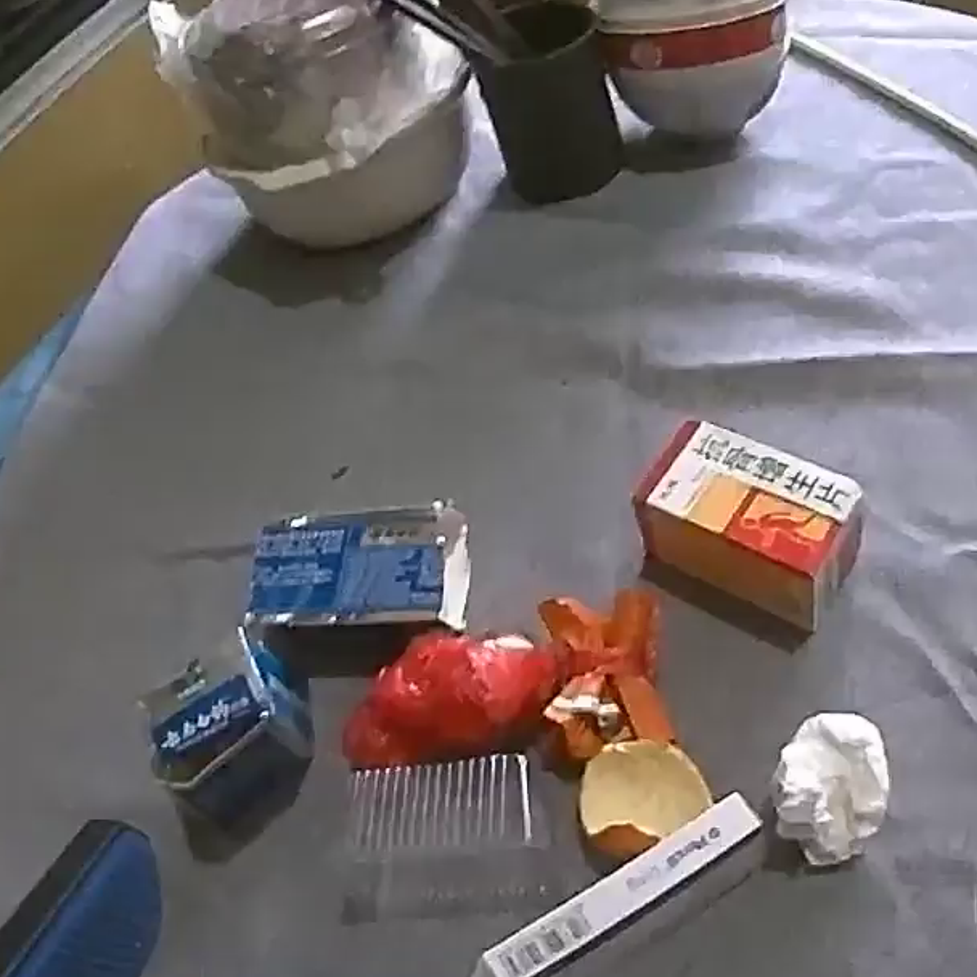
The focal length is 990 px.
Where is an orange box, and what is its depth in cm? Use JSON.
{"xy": [748, 518], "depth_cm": 38.0}
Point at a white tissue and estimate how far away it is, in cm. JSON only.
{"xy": [828, 786], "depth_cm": 33.6}
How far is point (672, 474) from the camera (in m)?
0.398
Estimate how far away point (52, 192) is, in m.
0.672
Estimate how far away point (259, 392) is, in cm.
54.3
